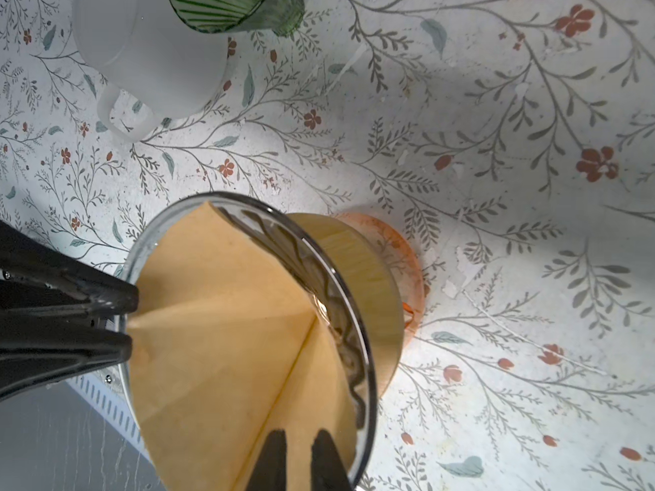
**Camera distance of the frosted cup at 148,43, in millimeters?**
About 228 millimeters from the camera.

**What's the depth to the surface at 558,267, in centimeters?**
Roughly 20.9 centimeters from the viewpoint.

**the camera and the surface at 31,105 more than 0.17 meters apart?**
yes

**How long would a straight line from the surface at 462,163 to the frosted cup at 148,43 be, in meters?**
Around 0.226 meters.

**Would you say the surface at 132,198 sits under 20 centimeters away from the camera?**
no

